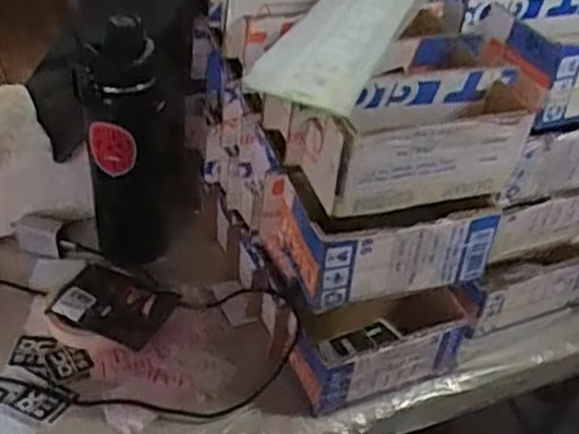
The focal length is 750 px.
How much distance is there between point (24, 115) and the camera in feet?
2.763

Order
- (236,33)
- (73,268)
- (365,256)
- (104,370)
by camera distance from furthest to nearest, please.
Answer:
(73,268) > (104,370) > (236,33) > (365,256)

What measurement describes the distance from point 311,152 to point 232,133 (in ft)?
0.557

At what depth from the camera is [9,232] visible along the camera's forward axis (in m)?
0.846

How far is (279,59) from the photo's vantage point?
57.1 cm

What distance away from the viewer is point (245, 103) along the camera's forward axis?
0.674m

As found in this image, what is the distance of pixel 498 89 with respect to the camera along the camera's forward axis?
59.4 cm

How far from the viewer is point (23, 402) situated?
2.279ft

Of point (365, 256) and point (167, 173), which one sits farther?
point (167, 173)

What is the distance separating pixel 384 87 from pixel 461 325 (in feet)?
0.877

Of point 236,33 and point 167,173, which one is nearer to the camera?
point 236,33

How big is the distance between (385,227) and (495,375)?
301 millimetres

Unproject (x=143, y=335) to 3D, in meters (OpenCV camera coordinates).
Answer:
(-0.146, 0.119, 0.753)

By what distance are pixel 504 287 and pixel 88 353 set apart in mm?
420

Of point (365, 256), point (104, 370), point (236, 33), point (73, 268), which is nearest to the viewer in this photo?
point (365, 256)

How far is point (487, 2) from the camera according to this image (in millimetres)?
673

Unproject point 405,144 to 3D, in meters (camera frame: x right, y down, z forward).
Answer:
(0.080, -0.050, 0.518)

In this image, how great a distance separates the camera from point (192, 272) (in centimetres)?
84.8

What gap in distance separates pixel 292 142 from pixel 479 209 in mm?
152

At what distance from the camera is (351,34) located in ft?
1.951

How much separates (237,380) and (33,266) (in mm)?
277

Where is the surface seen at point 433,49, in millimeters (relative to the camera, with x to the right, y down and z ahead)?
(119, -138, 623)

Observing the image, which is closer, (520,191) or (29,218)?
(520,191)
